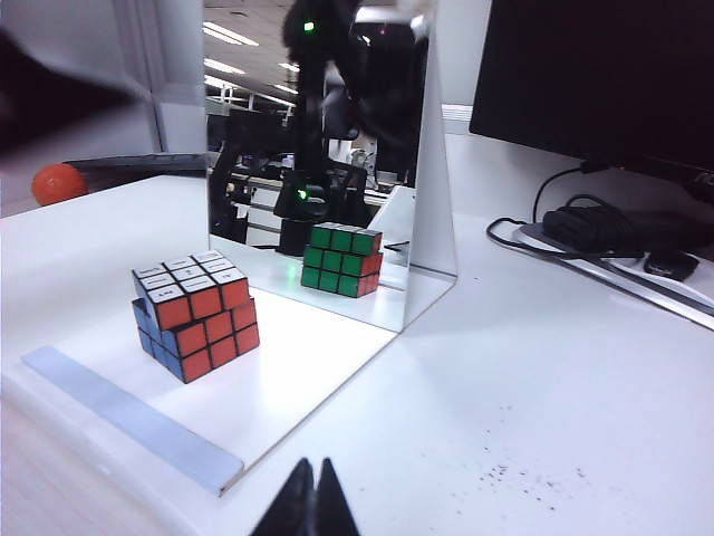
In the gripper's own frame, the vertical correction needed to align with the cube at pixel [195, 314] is 10.0 cm down.
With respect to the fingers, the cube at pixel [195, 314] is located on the left.
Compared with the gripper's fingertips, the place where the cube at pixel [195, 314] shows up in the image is higher.
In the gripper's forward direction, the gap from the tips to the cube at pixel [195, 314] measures 17.8 cm.
